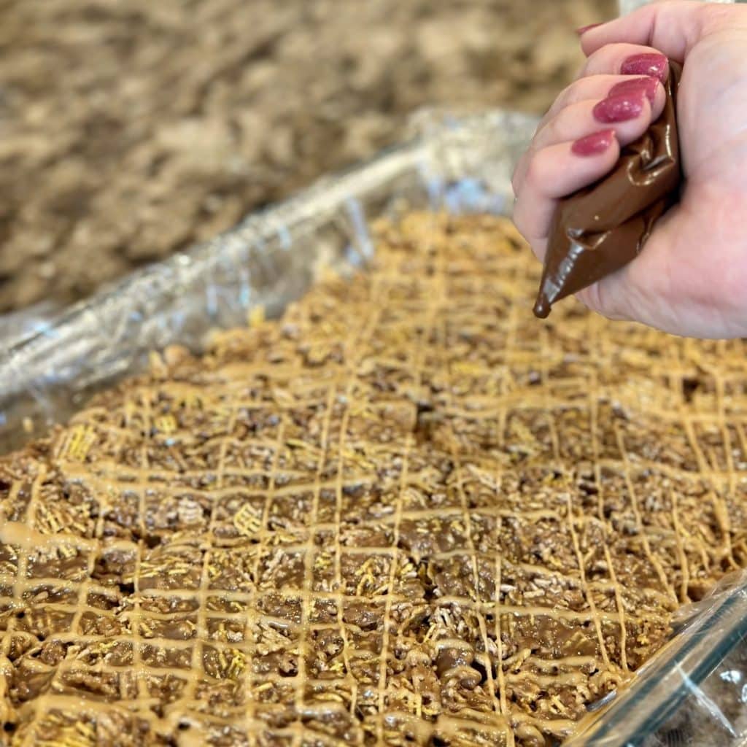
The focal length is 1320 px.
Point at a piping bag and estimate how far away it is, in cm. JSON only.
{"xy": [615, 210], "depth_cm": 43.3}
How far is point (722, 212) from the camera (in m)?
0.431
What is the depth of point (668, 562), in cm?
50.2
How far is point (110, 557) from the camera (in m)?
0.492
